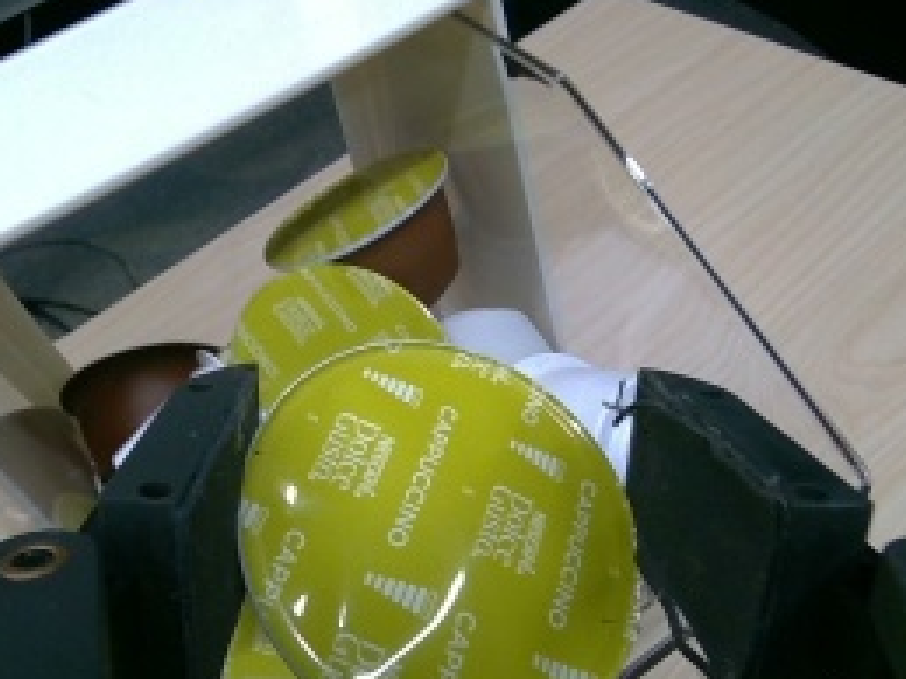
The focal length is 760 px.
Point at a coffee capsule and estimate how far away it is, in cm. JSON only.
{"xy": [439, 547], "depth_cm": 9.0}
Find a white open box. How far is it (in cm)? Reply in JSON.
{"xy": [152, 89], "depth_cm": 15.2}
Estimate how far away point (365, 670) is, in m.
0.084
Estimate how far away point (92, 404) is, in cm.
20.4
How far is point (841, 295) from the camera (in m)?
0.397
